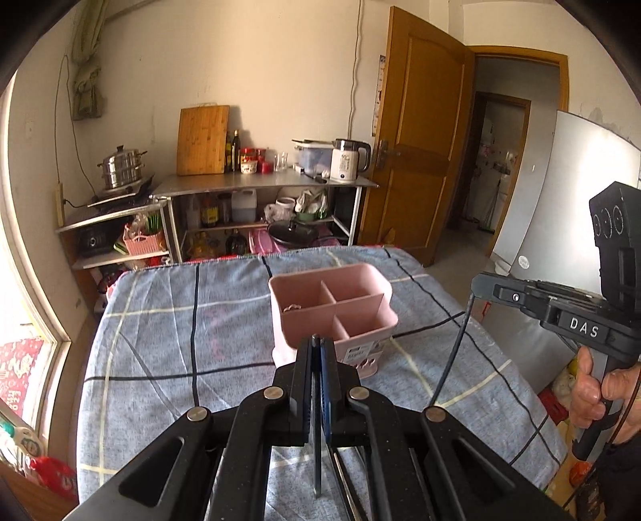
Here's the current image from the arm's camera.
Q: what depth is the spot at pixel (291,394) at
In inches, please. No need to be exact.
A: 3
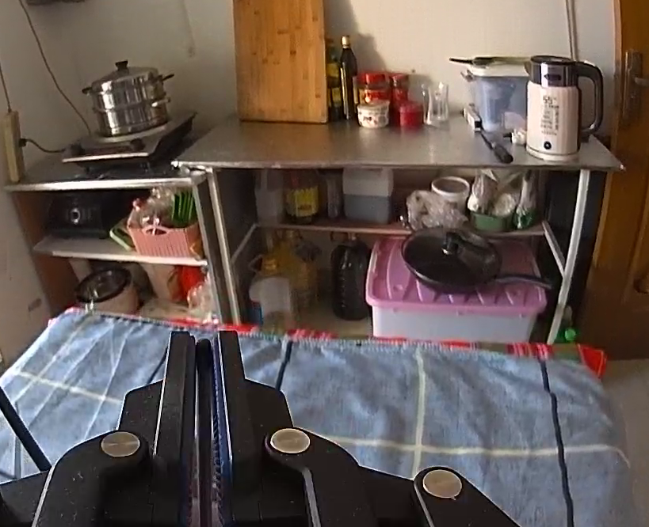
Q: what depth is the spot at pixel (257,271) at
In inches, please. No need to be exact.
A: 64
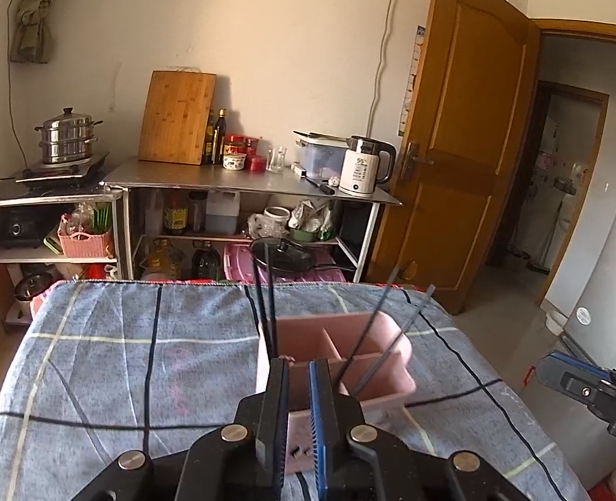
Q: what depth is the spot at pixel (170,253) at
In inches, please. No need to be exact.
A: 62
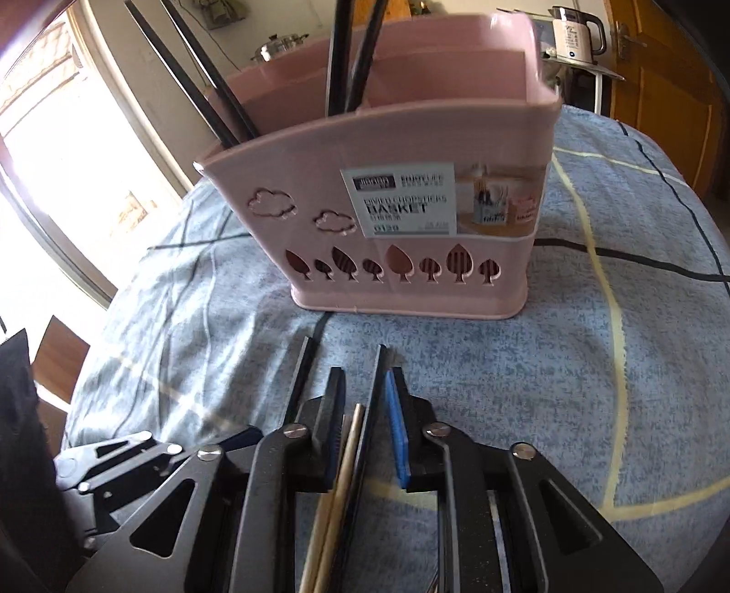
Q: what depth is the spot at pixel (230,268) at
In inches, please. No need to be exact.
A: 9
